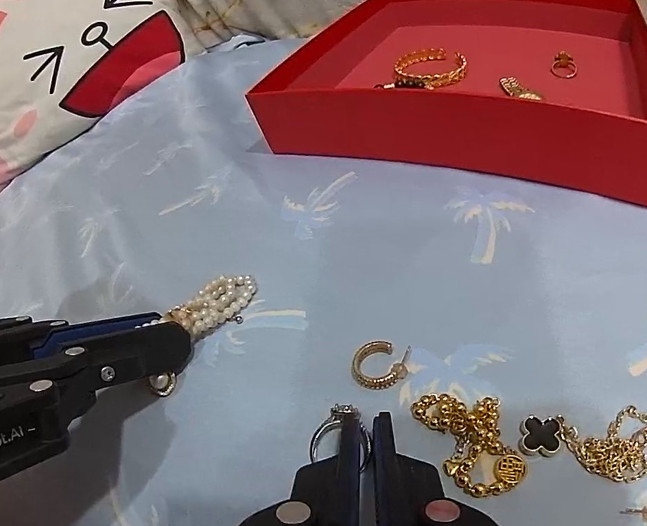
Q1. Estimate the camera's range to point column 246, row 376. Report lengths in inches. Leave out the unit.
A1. 6.0

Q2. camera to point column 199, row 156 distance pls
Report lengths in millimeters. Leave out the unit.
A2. 311

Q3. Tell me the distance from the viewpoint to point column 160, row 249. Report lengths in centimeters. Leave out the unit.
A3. 22.9

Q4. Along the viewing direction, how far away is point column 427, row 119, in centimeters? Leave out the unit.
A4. 20.2

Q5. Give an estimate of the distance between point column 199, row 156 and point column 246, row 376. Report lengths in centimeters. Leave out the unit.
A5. 21.3

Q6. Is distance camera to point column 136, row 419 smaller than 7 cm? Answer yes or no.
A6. No.

